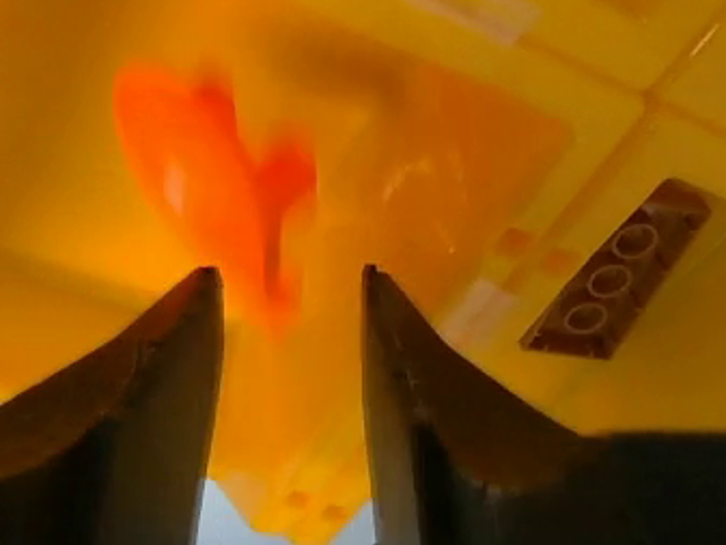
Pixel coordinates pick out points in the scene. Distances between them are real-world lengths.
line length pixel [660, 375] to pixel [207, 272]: 180 mm
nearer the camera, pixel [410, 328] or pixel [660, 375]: pixel [410, 328]
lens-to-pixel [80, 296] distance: 251 mm
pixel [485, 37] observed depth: 126 mm
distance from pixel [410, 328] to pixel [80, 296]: 165 mm
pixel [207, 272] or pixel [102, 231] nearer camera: pixel [207, 272]
